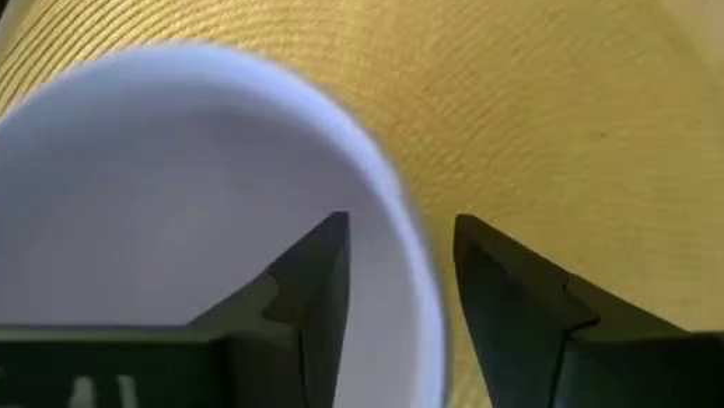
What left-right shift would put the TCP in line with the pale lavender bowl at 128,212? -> Left: 3.8 inches
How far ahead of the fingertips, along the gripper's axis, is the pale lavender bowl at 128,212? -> 2.0 inches
